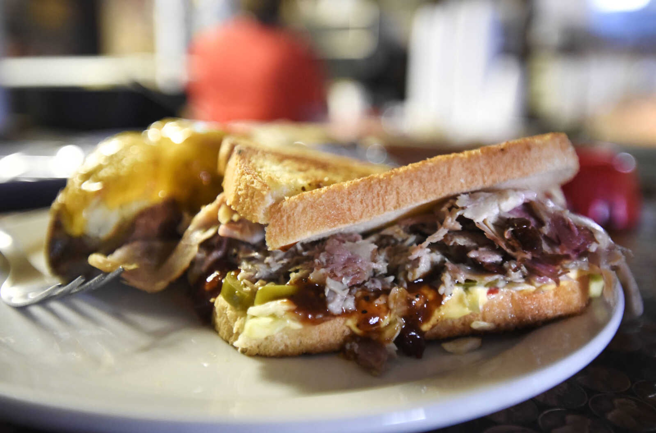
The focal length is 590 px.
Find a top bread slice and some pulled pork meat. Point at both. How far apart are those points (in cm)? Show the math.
Top bread slice: pixel (412, 188), depth ≈ 18.5 cm
Pulled pork meat: pixel (424, 255), depth ≈ 18.9 cm
Difference across the image ≈ 2.2 cm
Depth difference = 18.9 − 18.5 = 0.4 cm
Distance = √(difference across the image² + depth difference²) = √(2.2² + 0.4²) = 2.2 cm
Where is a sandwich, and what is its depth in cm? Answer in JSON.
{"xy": [401, 251], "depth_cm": 19.6}
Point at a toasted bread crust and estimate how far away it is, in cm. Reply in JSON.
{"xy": [492, 313], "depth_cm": 18.9}
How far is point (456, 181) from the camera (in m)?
0.187
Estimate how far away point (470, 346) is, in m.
0.180
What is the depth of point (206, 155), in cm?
24.2
